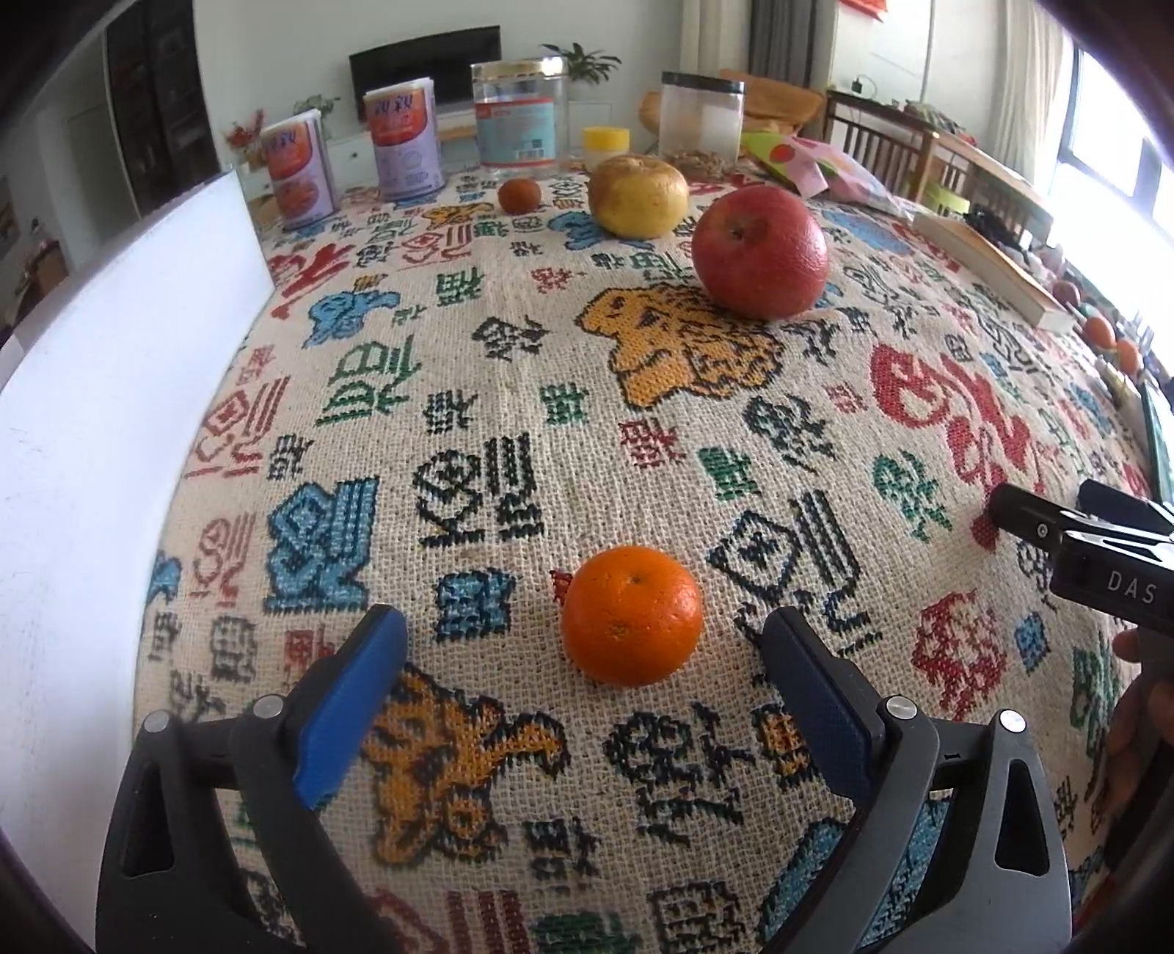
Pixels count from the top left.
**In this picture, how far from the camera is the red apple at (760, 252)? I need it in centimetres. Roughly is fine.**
16 cm.

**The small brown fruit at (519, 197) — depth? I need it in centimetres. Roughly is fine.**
28 cm.

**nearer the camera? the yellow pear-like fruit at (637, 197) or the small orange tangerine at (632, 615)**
The small orange tangerine.

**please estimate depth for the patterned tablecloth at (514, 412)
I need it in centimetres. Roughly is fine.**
16 cm.

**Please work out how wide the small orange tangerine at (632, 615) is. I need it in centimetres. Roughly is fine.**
3 cm.

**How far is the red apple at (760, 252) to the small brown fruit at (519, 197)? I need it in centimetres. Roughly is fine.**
20 cm.

